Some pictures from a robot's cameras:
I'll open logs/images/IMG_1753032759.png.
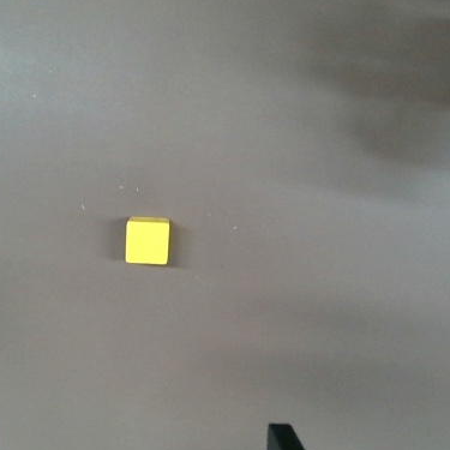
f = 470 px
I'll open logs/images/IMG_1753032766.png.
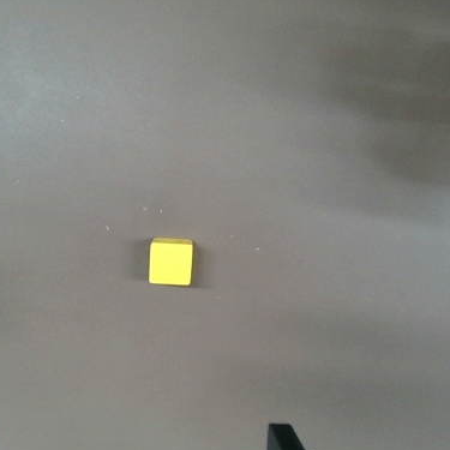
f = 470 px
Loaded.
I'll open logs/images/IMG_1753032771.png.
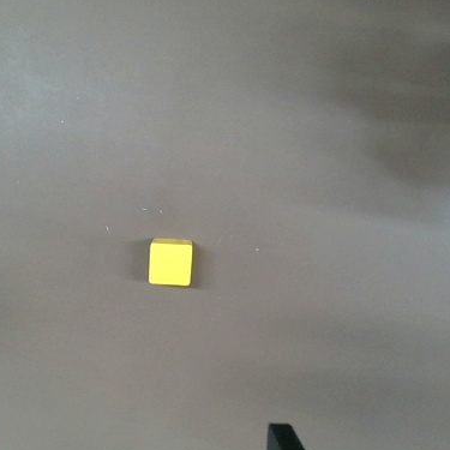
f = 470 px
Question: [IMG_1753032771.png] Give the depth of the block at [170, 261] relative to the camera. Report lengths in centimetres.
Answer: 55.0 centimeters.

